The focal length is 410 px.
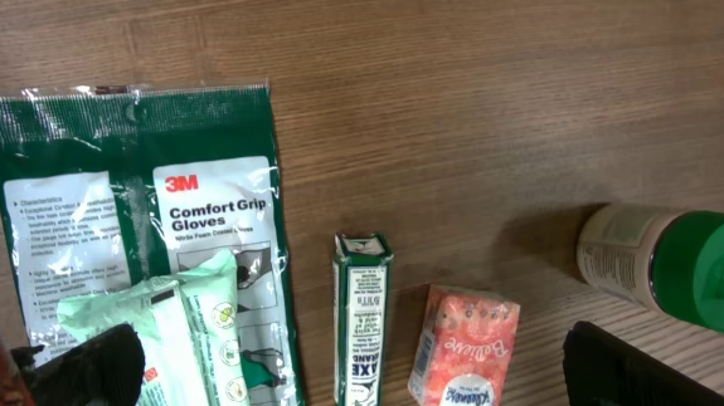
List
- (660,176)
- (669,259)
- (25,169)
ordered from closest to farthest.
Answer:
(25,169), (669,259), (660,176)

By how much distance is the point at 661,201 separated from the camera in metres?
0.313

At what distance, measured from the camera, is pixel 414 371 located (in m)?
0.264

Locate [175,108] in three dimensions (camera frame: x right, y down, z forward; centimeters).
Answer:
(-10.0, -5.1, 21.8)

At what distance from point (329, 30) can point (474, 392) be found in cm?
24.0

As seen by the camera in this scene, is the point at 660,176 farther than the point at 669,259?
Yes

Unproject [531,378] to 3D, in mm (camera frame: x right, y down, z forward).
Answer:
(123, 128, 297)

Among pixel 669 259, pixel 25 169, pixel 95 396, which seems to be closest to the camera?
pixel 95 396

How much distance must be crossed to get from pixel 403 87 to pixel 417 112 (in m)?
0.018

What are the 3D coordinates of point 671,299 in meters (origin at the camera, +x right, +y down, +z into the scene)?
(0.173, 0.054, 0.228)

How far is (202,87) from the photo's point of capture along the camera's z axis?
0.227 metres

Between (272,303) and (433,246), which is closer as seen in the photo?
(272,303)

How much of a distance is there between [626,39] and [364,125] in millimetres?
206

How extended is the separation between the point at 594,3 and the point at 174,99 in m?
0.286

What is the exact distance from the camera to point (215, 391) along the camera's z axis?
0.655 ft

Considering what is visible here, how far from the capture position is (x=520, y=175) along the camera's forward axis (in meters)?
0.281

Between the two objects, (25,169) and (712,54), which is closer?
(25,169)

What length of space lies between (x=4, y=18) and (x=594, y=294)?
403 millimetres

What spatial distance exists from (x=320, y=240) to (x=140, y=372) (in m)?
0.161

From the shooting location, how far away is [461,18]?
262 mm

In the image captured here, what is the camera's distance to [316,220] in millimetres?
249

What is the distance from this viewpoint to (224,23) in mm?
228

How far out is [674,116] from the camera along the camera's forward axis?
1.017 ft
